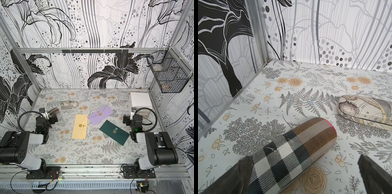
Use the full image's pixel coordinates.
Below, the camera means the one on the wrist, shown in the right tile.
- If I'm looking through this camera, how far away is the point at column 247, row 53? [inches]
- roughly 16.1 in
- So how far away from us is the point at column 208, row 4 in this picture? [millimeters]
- roughly 265 mm
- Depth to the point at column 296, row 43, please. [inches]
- roughly 17.0 in
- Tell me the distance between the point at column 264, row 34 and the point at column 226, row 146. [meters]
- roughly 0.381 m
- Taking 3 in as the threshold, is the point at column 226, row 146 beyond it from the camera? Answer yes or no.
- yes
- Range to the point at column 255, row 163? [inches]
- roughly 6.0 in
